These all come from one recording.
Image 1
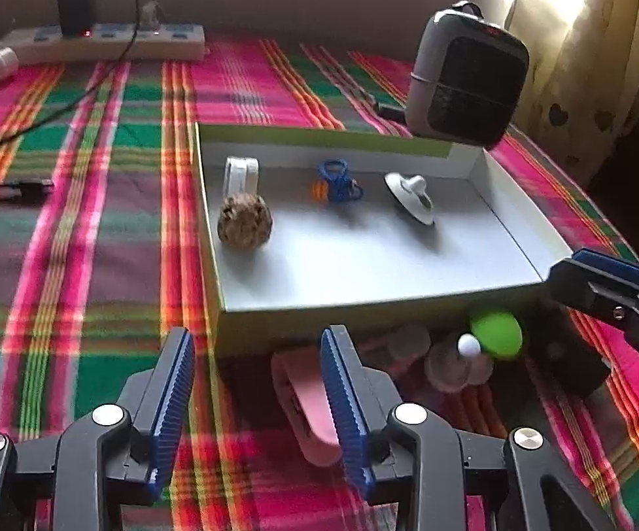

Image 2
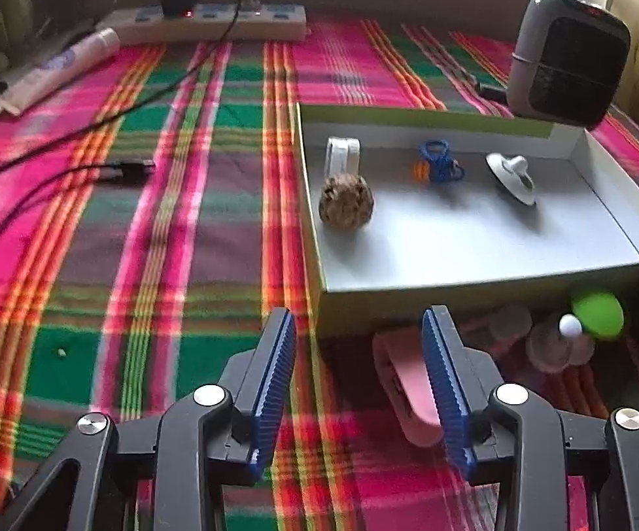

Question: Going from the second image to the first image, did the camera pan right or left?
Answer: right

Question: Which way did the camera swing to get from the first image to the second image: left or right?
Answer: left

